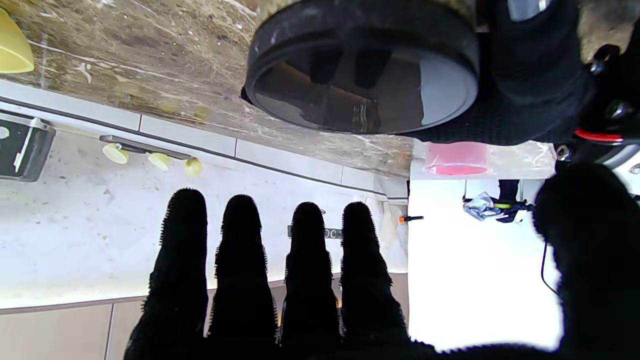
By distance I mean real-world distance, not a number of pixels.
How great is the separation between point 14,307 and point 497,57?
696mm

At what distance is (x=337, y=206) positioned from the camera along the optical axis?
0.97 meters

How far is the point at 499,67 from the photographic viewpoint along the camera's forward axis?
0.321ft

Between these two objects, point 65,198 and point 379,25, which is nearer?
point 379,25

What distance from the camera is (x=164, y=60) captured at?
283 mm

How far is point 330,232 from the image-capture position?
3.108ft

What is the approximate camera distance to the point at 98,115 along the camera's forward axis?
1.718 feet

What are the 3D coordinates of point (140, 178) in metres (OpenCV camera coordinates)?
(-0.362, 0.000, 0.580)

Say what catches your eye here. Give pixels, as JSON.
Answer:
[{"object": "black lid", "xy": [362, 64]}]

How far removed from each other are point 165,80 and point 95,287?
1.405ft

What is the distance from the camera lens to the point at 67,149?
0.50m

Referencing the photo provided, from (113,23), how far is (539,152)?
0.60 metres

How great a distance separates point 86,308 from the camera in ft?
1.60

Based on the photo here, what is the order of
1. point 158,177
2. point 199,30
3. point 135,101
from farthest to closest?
1. point 158,177
2. point 135,101
3. point 199,30

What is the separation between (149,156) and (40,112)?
188 mm

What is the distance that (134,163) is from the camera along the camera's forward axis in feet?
1.89

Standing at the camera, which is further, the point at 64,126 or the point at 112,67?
the point at 64,126

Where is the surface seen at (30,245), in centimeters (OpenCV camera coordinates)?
(-48.1, 11.5, 46.0)
